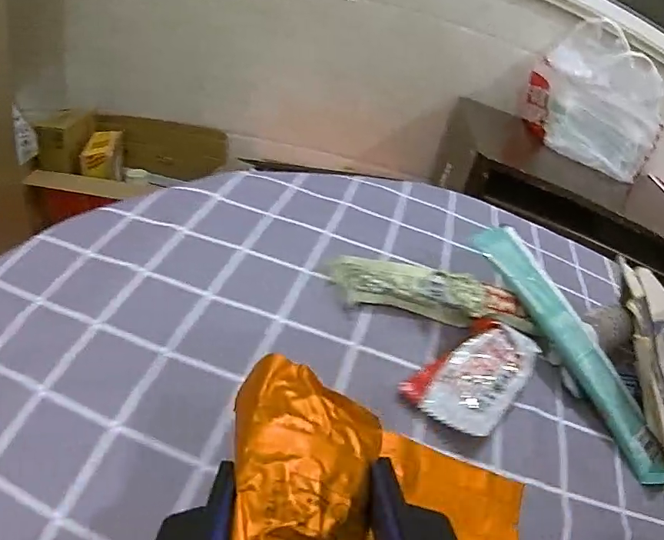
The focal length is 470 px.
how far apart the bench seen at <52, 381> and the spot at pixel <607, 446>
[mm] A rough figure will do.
237 millimeters
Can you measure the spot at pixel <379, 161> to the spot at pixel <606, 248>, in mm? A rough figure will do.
Approximately 598 millimeters.
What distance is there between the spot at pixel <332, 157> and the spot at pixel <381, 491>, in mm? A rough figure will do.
I'd say 1096 millimeters.
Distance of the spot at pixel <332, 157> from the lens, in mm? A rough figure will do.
Depth: 1144 millimeters.
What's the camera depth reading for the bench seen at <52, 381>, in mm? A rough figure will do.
I'd say 149 millimeters.
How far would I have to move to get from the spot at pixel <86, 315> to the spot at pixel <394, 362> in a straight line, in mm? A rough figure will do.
I get 131 millimeters.
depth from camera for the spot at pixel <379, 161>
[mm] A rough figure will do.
Estimated at 1126 millimeters.
